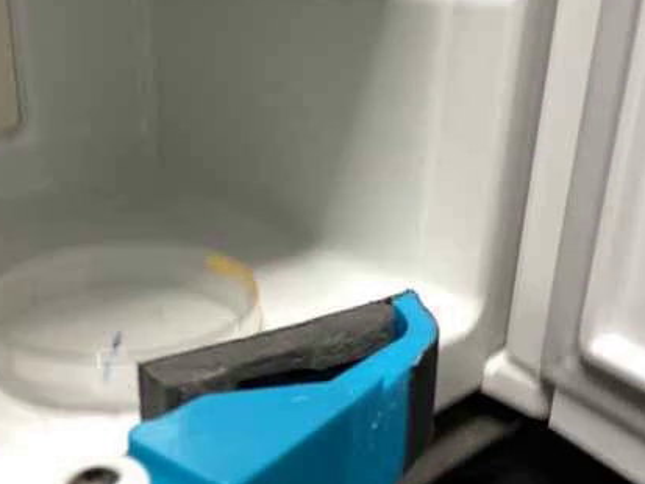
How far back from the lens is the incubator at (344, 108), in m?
The incubator at (344, 108) sits about 0.316 meters away.
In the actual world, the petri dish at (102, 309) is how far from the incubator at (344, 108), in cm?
The distance is about 13.6 centimeters.
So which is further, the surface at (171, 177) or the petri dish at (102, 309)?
The surface at (171, 177), I'd say.
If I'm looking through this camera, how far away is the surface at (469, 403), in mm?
Its depth is about 306 millimeters.
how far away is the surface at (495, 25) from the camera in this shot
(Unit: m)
Roughly 0.247 meters.
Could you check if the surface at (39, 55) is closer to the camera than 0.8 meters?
Yep.
